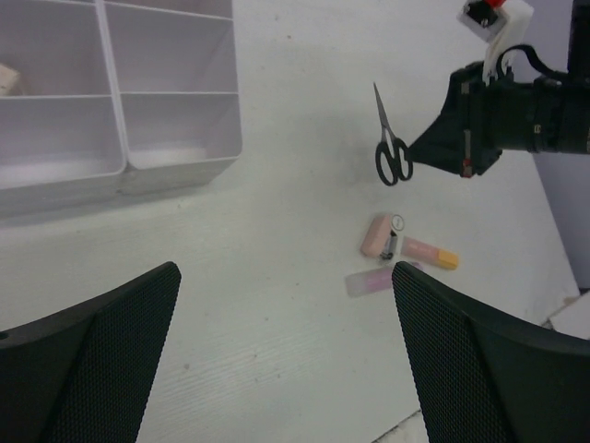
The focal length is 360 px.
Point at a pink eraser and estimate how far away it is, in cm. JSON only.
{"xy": [380, 231], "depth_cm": 43.4}
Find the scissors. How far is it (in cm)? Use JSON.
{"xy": [394, 159], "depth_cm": 40.8}
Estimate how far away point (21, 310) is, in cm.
26.4
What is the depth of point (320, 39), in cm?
49.0
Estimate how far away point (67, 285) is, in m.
0.28
